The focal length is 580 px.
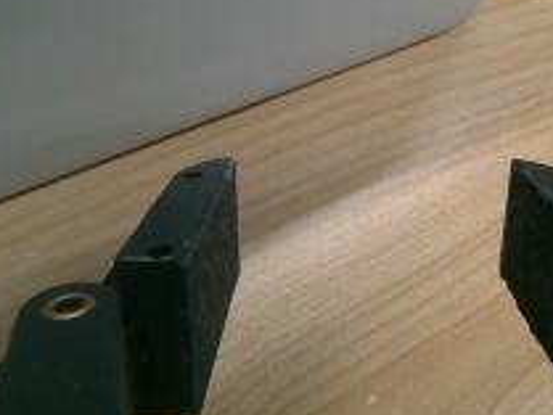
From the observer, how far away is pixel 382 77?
0.187m

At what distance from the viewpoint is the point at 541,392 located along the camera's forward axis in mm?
142

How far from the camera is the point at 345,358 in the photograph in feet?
0.459

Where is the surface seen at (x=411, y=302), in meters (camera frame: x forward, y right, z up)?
(0.149, 0.035, -0.025)

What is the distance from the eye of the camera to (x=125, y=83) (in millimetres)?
129

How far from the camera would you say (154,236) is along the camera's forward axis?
0.253 feet

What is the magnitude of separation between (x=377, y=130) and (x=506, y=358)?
75mm

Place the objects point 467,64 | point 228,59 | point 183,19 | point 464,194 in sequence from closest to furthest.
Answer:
point 183,19
point 228,59
point 464,194
point 467,64

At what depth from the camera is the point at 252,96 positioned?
165 mm

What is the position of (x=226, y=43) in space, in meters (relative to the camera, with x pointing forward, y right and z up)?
(0.135, -0.012, 0.039)

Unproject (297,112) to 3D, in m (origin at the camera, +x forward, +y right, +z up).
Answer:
(0.174, 0.007, 0.029)

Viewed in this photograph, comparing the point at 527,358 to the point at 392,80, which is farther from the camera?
the point at 392,80

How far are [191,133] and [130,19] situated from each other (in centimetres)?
5.6

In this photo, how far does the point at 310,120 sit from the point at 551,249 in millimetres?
102

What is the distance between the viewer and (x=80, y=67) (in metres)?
0.116

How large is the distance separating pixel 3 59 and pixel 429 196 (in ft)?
0.377

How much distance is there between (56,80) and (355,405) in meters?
0.096

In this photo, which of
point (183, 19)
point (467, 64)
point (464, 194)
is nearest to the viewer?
point (183, 19)

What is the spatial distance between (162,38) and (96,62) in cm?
1.5

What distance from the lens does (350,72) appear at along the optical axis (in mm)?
186

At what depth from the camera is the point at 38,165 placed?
140 millimetres

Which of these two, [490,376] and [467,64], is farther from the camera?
[467,64]

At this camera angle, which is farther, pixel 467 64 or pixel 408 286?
pixel 467 64
